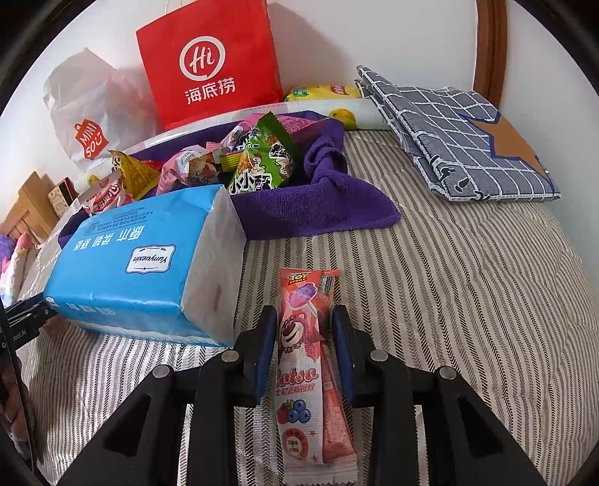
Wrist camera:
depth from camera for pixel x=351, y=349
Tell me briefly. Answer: Somewhere near 82mm.
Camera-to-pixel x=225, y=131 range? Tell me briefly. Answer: It's roughly 285mm from the lens.
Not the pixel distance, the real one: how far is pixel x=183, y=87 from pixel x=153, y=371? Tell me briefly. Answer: It's about 419mm.
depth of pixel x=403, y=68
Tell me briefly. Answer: 330mm, roughly.
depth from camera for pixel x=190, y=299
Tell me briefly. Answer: Estimated at 82mm.
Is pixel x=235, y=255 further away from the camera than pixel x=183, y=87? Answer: no
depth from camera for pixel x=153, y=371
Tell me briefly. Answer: Depth: 62mm.
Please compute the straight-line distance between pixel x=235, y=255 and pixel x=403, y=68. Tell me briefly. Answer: The distance is about 501mm.
